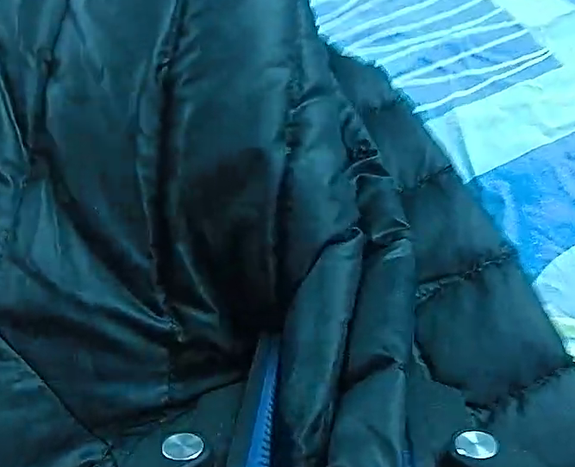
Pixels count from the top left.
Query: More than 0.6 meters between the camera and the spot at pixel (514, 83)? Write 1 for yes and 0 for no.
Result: 0
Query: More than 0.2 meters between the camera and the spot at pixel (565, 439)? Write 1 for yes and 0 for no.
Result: 0
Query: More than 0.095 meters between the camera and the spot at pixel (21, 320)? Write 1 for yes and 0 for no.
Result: 1
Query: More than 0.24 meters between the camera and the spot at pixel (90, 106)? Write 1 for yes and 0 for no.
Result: 0
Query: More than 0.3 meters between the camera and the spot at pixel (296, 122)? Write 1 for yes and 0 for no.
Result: 0
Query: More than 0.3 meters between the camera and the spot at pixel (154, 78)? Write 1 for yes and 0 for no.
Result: 0
